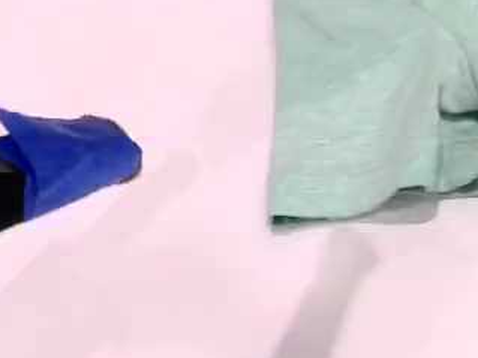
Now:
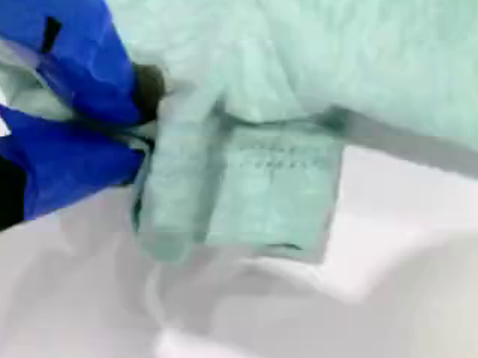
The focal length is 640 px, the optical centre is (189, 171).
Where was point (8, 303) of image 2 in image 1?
[122, 312]
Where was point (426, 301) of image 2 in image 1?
[415, 317]
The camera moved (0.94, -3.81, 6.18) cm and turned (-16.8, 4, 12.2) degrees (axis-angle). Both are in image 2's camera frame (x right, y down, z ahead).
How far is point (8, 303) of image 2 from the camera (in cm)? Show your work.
Same point in image 1: (122, 312)
Lens distortion: too large to triangulate
Depth by eye ≈ 14.2 cm
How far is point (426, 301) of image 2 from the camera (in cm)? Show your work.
Same point in image 1: (415, 317)
Lens distortion: too large to triangulate
Depth by eye ≈ 9.1 cm
